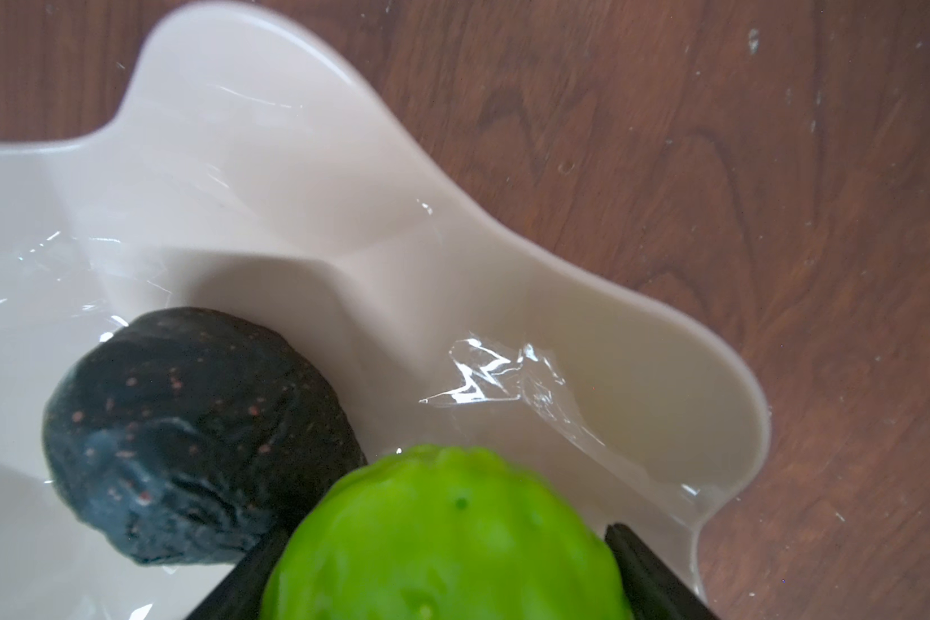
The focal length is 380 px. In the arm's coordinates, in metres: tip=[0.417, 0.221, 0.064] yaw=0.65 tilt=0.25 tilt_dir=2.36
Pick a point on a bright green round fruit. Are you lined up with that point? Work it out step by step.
Bright green round fruit: pixel (442, 586)
Where the gripper would land: (461, 445)
Gap right in the image: about -0.001 m
Gap up in the image: about 0.018 m (as if seen from straight overhead; perspective puts the point's pixel below the landing spot)
Image right, in the arm's axes = (cos(yaw), sin(yaw)) = (cos(0.65), sin(0.65)) = (0.796, 0.605)
Image up, in the arm's axes = (-sin(yaw), cos(yaw)) = (-0.605, 0.796)
Move = gap right * image right + gap up * image up = -0.001 * (0.796, 0.605) + 0.018 * (-0.605, 0.796) = (-0.012, 0.014) m
Goal = tip + move = (0.417, 0.221) + (-0.012, 0.014) = (0.405, 0.235) m
Length of the move = sqrt((-0.012)^2 + 0.014^2) = 0.018 m
Lined up (within 0.02 m)? 0.018 < 0.02, so yes
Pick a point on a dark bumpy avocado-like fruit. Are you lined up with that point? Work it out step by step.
Dark bumpy avocado-like fruit: pixel (191, 433)
Where the gripper would land: (461, 445)
Gap right in the image: about -0.057 m
Gap up in the image: about 0.033 m
Image right, in the arm's axes = (cos(yaw), sin(yaw)) = (cos(0.65), sin(0.65)) = (0.796, 0.605)
Image up, in the arm's axes = (-sin(yaw), cos(yaw)) = (-0.605, 0.796)
Move = gap right * image right + gap up * image up = -0.057 * (0.796, 0.605) + 0.033 * (-0.605, 0.796) = (-0.065, -0.008) m
Goal = tip + move = (0.417, 0.221) + (-0.065, -0.008) = (0.352, 0.213) m
Length of the move = sqrt((-0.065)^2 + (-0.008)^2) = 0.065 m
Lined up (within 0.02 m)? 0.065 >= 0.02, so no
